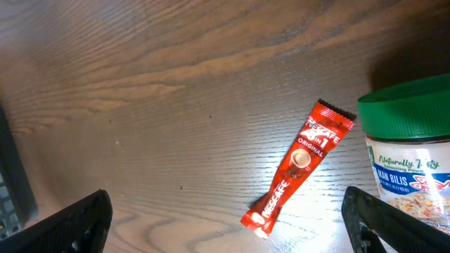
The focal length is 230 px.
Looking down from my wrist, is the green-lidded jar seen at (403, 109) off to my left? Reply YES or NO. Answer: NO.
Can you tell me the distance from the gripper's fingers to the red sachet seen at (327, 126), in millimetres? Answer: 137 millimetres.
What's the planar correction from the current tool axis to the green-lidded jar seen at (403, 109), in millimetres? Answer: Right: 96 millimetres / up: 29 millimetres.
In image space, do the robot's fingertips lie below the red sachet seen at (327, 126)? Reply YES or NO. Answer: YES.
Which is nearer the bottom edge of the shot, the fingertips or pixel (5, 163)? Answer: The fingertips.
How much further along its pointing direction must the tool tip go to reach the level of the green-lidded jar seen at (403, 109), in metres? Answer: 0.041 metres.
